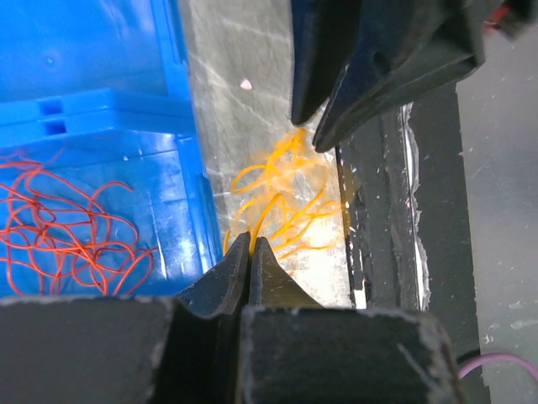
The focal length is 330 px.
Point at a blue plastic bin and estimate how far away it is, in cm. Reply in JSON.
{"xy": [96, 107], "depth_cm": 17.2}
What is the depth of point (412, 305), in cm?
31.0
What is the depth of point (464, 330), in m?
0.313
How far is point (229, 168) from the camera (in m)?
0.290
